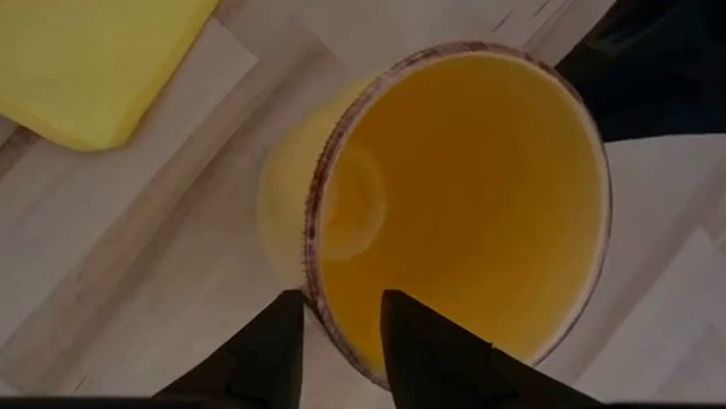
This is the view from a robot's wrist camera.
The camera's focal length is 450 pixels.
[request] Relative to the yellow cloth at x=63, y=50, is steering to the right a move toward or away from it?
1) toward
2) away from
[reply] 2) away from
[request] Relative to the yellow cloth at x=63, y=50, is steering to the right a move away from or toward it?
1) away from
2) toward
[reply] 1) away from
